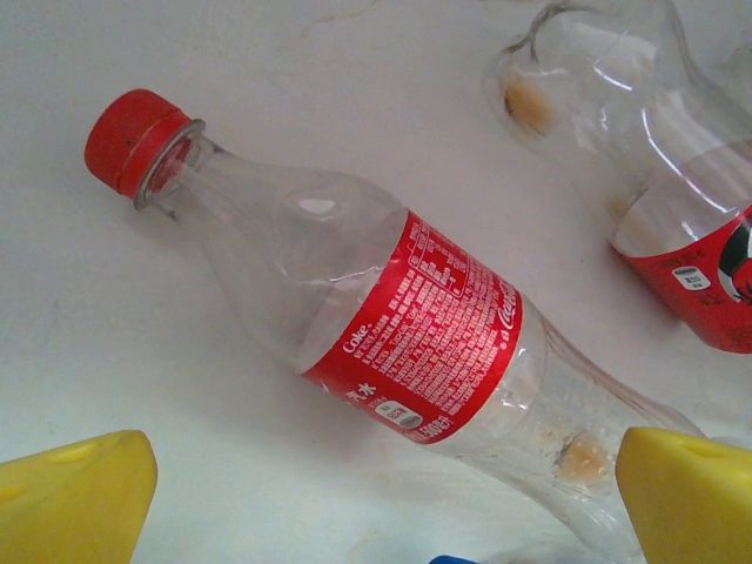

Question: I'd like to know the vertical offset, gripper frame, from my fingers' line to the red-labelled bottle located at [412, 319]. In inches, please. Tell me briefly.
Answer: Offset is 0.4 inches up.

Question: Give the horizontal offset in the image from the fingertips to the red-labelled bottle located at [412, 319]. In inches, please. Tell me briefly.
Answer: Maybe 0.3 inches to the right.

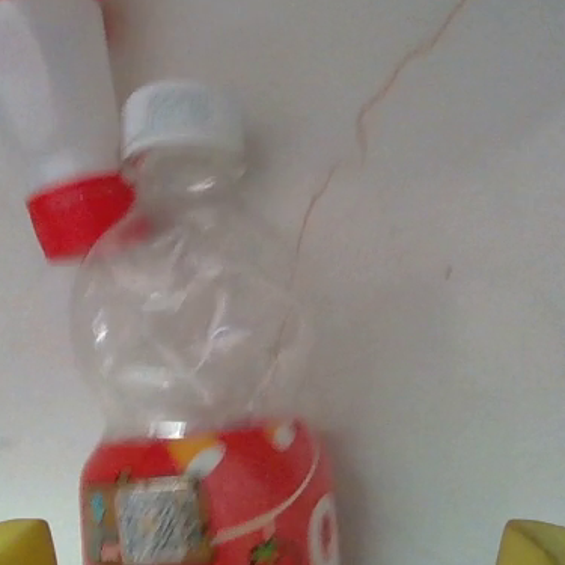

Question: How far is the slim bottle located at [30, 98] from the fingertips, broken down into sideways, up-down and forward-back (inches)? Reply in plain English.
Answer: Should be 2.4 inches to the left, 2.4 inches up and 3.5 inches forward.

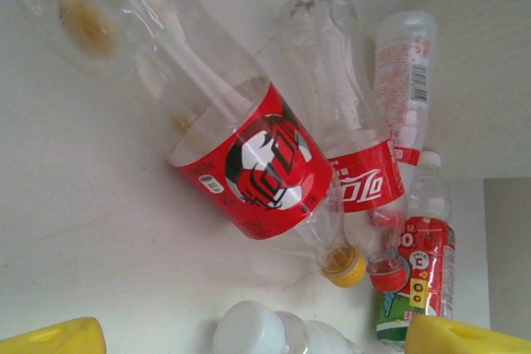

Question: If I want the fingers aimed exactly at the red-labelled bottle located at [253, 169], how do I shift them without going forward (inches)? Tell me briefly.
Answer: 0.0 inches to the left and 0.3 inches up, roughly.

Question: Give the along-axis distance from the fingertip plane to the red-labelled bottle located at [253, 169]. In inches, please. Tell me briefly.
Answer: The red-labelled bottle located at [253, 169]: 3.9 inches.

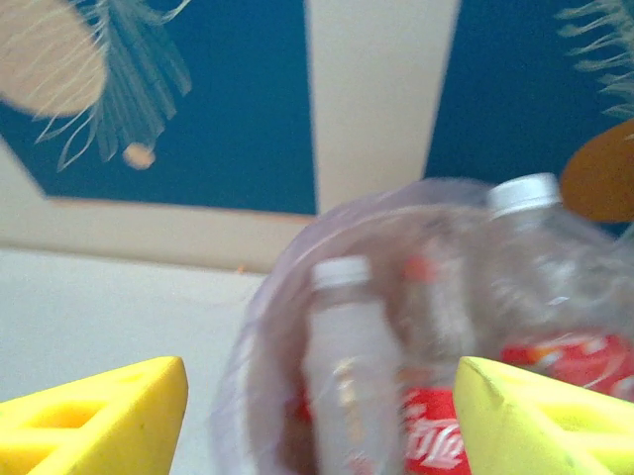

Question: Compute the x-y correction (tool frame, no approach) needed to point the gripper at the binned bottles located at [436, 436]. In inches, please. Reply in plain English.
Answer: 2.5 inches to the right and 4.6 inches down, then it's aligned.

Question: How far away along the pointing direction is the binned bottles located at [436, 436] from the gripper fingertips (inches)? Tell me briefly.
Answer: 2.7 inches more.

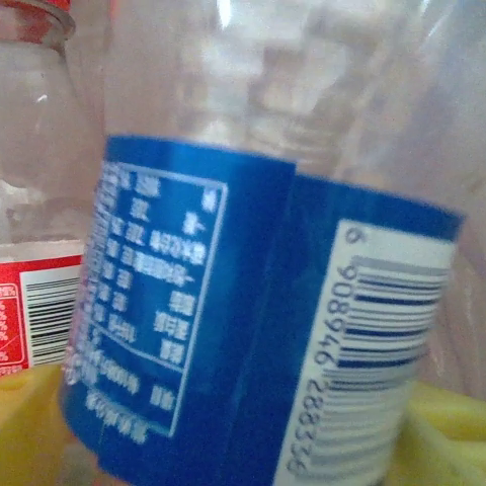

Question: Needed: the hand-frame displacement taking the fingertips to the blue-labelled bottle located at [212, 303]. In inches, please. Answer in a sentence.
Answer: I'd say 0.0 inches to the right, 1.7 inches up and 1.1 inches back.

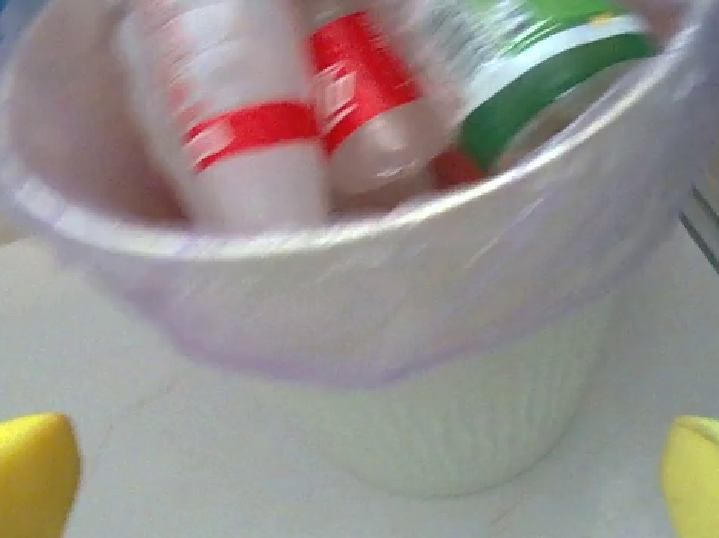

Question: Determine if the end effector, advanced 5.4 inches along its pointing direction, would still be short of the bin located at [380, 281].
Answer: Nope.

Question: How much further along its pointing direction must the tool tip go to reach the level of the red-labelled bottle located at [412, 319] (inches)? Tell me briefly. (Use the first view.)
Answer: Something like 1.4 inches.

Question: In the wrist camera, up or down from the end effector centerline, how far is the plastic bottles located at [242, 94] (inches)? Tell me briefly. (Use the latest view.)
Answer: Around 0.9 inches up, I think.

